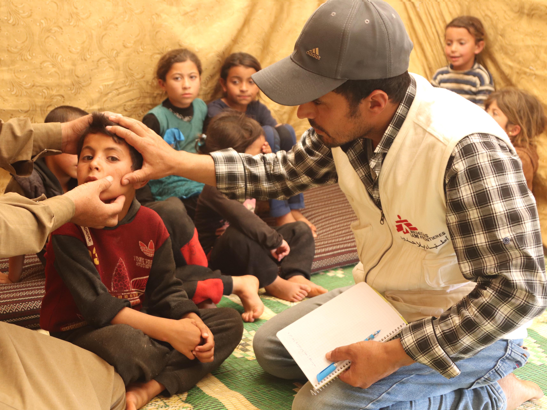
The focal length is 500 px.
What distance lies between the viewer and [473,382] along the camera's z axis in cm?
116

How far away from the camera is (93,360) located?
1.13m

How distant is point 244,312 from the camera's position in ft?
5.93

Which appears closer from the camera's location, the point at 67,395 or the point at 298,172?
the point at 67,395

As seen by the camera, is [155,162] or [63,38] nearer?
[155,162]

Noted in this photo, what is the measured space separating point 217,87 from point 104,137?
1.57 m

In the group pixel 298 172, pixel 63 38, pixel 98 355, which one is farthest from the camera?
pixel 63 38

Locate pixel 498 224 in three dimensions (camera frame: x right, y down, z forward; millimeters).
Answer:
(441, 39, 986)

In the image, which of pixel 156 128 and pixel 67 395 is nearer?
pixel 67 395

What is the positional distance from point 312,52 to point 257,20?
183cm

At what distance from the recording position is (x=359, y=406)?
1.10 meters

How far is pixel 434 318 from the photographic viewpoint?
105 centimetres

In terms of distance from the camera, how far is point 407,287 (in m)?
1.21

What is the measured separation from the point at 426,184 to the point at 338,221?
56.4 inches

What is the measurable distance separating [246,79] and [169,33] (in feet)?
1.46

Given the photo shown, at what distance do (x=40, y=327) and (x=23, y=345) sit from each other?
24.2 inches

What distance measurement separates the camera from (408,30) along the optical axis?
10.2 feet

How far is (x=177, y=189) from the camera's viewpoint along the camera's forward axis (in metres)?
2.24

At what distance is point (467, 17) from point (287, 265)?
194 centimetres

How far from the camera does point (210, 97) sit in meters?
2.76

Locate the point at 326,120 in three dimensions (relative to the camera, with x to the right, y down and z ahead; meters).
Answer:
(0.12, -0.19, 1.14)

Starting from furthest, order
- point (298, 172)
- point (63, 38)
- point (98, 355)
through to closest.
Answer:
point (63, 38) > point (298, 172) > point (98, 355)

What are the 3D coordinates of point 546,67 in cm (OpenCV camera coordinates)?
(143, -72, 264)
